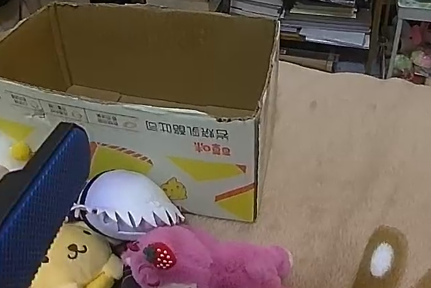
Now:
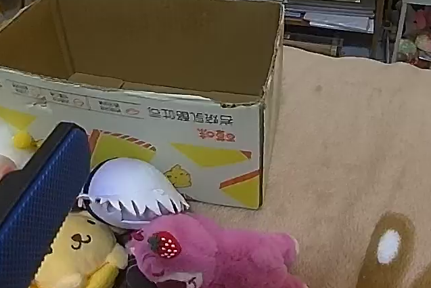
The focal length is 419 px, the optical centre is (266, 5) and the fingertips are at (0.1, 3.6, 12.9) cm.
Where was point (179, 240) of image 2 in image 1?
[174, 251]
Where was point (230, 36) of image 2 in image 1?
[226, 51]
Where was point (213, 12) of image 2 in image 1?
[210, 28]
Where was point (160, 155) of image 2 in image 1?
[157, 168]
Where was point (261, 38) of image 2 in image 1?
[257, 54]
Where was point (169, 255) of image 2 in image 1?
[164, 265]
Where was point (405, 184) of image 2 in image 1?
[398, 200]
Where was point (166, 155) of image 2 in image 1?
[163, 168]
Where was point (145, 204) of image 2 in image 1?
[141, 216]
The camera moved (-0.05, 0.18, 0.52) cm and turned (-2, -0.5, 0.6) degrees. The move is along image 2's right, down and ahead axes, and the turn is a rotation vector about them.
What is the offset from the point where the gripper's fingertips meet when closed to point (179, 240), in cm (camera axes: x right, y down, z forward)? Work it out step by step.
Match in image 1: (174, 251)
Lens distortion: too large to triangulate
Depth: about 21.0 cm
Right of the camera: about -5.0 cm
Down from the camera: about 13.5 cm
From the fingertips = (right, down, depth) - fingertips = (-5.0, 13.5, 21.0) - (0.1, 3.6, 12.9) = (-5.1, 9.9, 8.1) cm
Is that point where the fingertips would close? no
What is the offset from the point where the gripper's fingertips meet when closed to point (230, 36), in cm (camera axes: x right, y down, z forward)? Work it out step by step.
Match in image 1: (226, 51)
Lens distortion: small
Corrected for the turn = (226, 51) rotated by (2, 0.5, -0.6) degrees = (230, 37)
Shift in y = 37 - 36 = 1 px, too small to triangulate
Depth: about 38.9 cm
Right of the camera = (x - centre x) * depth / focal length = (230 - 266) * 38.9 / 419 = -3.3 cm
Down from the camera = (y - centre y) * depth / focal length = (36 - 5) * 38.9 / 419 = 2.9 cm
From the fingertips = (right, down, depth) - fingertips = (-3.3, 2.9, 38.9) - (0.1, 3.6, 12.9) = (-3.4, -0.7, 26.0) cm
Is that point where the fingertips would close? no
